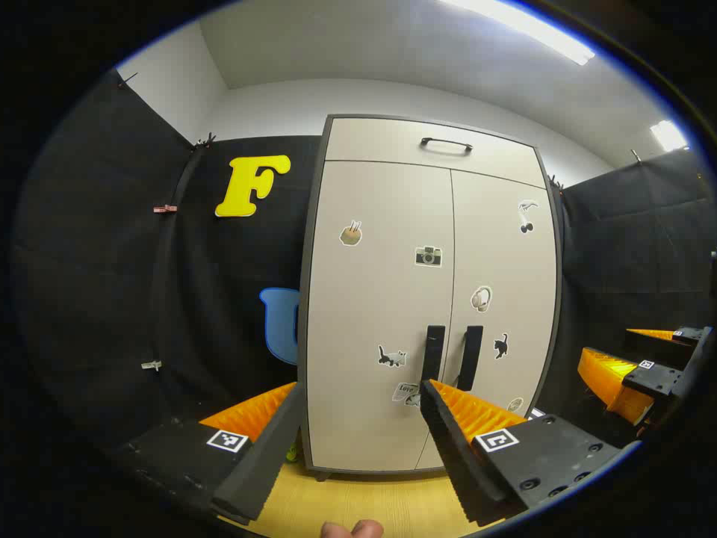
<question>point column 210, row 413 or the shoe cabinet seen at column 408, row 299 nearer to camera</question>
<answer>the shoe cabinet seen at column 408, row 299</answer>
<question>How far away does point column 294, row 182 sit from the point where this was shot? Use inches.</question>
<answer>About 33.6 inches from the camera.</answer>
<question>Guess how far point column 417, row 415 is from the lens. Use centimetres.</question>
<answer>The camera is 39.2 centimetres from point column 417, row 415.</answer>
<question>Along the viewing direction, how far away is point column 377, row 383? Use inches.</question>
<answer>Maybe 15.7 inches.</answer>
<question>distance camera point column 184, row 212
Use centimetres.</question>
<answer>Point column 184, row 212 sits about 78.2 centimetres away.</answer>
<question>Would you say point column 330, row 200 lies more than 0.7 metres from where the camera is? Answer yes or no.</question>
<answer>no</answer>
